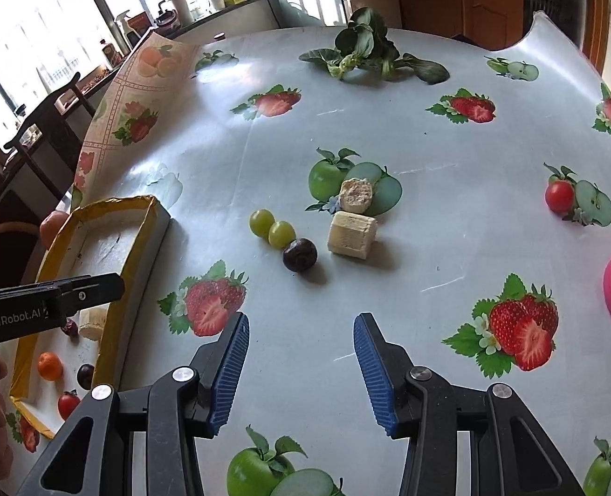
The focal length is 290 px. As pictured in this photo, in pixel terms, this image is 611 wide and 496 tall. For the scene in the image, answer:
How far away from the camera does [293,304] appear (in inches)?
8.74

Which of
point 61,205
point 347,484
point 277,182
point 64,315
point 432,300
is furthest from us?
point 61,205

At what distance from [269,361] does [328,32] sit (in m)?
0.485

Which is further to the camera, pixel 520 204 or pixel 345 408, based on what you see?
pixel 520 204

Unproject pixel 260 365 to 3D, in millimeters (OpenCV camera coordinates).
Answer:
(-33, 87, 198)

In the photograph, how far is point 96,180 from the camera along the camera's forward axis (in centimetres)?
39.8

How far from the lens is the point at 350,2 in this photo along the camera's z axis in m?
1.025

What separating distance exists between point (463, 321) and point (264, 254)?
175 mm

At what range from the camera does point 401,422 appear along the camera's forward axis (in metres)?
0.064

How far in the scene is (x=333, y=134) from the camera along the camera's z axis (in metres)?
0.300

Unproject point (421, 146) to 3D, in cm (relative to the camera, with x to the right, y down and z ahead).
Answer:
(12.2, -10.5, 27.0)

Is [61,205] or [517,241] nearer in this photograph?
[517,241]

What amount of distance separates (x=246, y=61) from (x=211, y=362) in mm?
480

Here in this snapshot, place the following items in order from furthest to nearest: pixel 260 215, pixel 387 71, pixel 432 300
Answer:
1. pixel 387 71
2. pixel 260 215
3. pixel 432 300

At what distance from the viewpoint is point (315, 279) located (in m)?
0.230

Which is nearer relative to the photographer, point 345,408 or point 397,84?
point 345,408

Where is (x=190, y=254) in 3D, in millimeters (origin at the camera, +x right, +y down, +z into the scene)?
(-118, 6, 279)

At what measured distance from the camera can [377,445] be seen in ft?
0.473

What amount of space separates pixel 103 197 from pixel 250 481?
1.489 ft

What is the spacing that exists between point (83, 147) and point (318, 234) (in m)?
0.441

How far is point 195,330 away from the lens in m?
0.229

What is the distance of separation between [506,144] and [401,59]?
0.199m

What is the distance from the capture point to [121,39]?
882 mm
